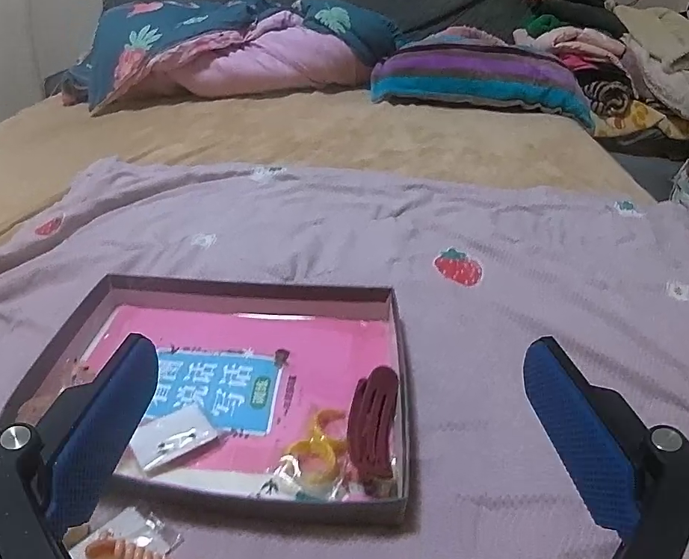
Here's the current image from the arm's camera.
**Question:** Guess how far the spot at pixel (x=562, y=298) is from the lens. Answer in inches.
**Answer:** The camera is 17.8 in from the spot at pixel (x=562, y=298).

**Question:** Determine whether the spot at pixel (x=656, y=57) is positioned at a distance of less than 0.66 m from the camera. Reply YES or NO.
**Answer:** NO

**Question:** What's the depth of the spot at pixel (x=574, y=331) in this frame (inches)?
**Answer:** 16.0 in from the camera.

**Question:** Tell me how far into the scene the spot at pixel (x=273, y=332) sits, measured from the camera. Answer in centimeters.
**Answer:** Around 43.4 cm.

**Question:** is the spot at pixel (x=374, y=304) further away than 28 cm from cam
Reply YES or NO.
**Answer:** YES

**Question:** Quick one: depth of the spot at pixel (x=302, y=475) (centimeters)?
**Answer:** Somewhere near 29.9 cm.

